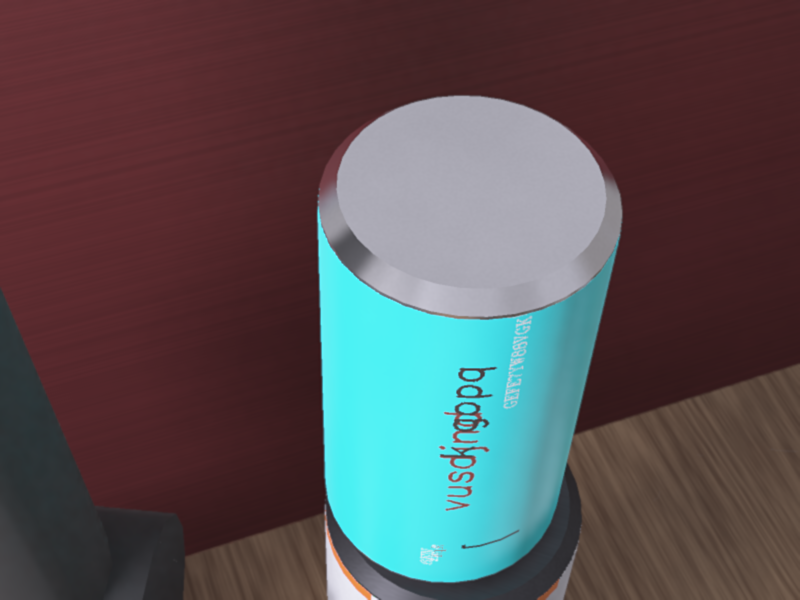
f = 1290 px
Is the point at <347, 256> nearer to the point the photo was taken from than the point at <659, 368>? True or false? true
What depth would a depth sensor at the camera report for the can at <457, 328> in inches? around 10.4 inches
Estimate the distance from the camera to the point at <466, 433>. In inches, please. around 11.5 inches
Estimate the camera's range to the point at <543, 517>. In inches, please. around 13.6 inches
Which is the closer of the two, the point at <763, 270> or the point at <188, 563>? the point at <188, 563>
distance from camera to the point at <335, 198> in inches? around 10.8 inches
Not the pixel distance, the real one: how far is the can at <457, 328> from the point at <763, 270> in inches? around 26.4 inches
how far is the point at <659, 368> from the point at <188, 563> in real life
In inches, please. around 16.8 inches
